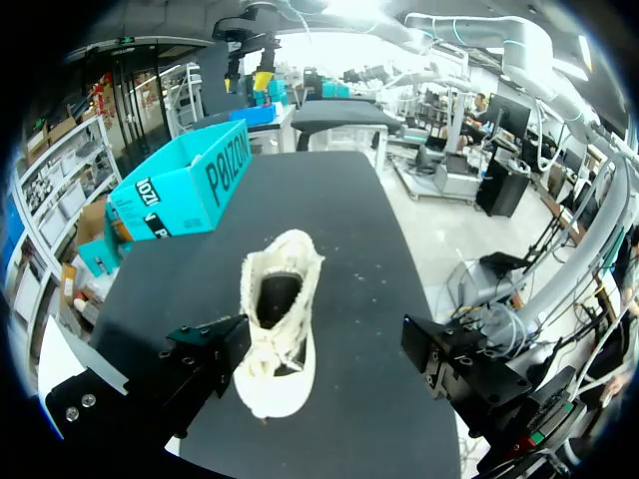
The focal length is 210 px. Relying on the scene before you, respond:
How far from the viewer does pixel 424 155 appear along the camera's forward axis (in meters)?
1.965

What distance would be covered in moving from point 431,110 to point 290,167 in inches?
145.14

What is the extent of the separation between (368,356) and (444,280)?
3.834 feet

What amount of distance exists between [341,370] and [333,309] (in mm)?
90

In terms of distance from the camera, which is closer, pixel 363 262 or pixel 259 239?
pixel 363 262

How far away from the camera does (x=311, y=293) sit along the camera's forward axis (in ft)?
0.685

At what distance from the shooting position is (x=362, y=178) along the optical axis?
1.849 ft

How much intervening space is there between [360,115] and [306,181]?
1.089 metres

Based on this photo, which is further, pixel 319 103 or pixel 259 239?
pixel 319 103

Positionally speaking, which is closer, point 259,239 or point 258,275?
point 258,275

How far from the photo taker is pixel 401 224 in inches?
61.35

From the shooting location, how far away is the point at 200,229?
405 mm

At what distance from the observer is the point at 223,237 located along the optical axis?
40.3 centimetres

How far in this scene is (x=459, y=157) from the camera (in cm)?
154.4

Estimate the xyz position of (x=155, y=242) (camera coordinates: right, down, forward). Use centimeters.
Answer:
(-41.8, -0.7, 39.4)

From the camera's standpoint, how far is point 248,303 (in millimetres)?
203

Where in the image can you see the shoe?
(280,319)

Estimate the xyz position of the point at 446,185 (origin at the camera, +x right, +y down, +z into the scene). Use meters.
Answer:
(1.105, -0.553, 1.648)
